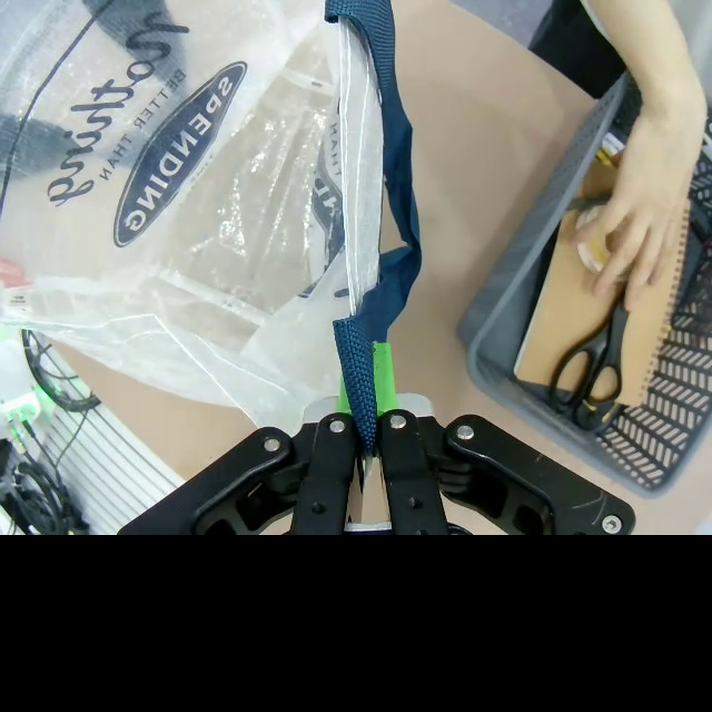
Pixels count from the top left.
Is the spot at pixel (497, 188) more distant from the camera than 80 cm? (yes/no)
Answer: No
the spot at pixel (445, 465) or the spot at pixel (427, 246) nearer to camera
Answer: spot at pixel (445, 465)
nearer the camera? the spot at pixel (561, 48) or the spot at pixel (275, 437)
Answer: spot at pixel (275, 437)
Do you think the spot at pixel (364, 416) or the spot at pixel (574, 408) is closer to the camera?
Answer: spot at pixel (364, 416)
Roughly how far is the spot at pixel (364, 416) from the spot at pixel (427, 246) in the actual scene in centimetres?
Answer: 28.5
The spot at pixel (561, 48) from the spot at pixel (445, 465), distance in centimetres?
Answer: 50.8
